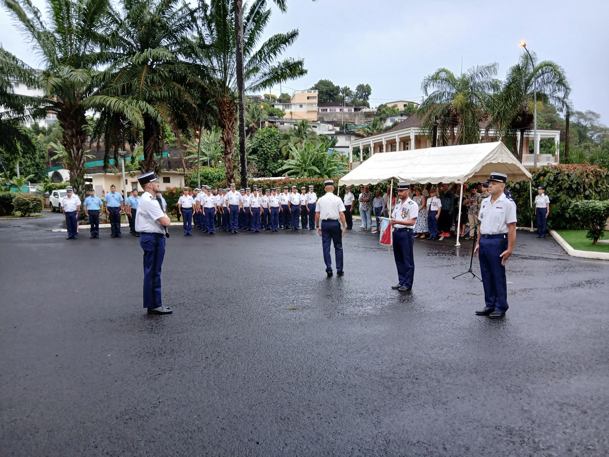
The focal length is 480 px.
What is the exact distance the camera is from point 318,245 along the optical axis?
49.7ft

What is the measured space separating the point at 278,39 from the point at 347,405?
22.5 meters

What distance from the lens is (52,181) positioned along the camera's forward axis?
5762 centimetres

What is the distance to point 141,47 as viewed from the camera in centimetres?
2267

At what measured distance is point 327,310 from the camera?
7.20m

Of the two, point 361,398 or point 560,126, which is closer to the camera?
point 361,398

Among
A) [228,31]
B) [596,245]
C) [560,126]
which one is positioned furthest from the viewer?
[560,126]

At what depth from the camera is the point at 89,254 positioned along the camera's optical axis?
1367cm

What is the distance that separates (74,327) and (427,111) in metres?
24.9

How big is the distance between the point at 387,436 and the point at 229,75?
22443 millimetres

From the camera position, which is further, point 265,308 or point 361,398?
point 265,308

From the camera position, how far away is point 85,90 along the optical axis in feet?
70.8

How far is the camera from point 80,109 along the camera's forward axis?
22047 mm

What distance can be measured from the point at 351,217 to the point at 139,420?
17328 millimetres

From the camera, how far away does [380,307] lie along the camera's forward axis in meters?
7.38

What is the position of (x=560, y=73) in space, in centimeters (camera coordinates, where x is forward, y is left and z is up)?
(2767, -1460, 887)

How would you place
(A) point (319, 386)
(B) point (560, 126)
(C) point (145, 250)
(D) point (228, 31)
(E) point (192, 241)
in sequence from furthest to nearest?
(B) point (560, 126), (D) point (228, 31), (E) point (192, 241), (C) point (145, 250), (A) point (319, 386)

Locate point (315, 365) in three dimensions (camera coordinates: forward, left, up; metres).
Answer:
(5.01, -0.12, -1.42)

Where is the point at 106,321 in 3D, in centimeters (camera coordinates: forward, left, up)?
(680, 278, -130)

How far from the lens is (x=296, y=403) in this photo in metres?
4.16

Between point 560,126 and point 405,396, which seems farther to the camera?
point 560,126

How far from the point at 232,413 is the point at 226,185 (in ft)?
70.8

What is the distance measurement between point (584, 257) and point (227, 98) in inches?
675
